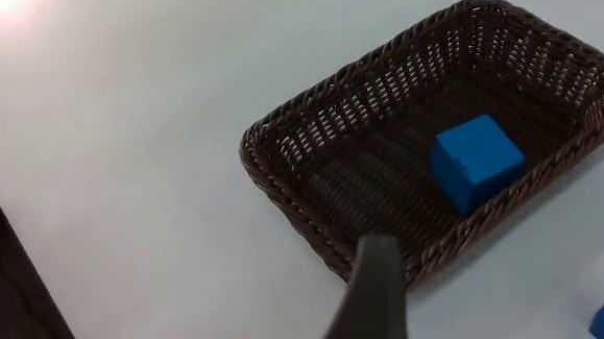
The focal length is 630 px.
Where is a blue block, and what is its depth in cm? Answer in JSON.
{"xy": [476, 161], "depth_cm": 49.2}
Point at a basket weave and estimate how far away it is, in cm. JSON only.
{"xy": [339, 156], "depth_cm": 58.4}
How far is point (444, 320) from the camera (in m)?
0.476
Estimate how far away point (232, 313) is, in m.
0.490
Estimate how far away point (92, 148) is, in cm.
62.2
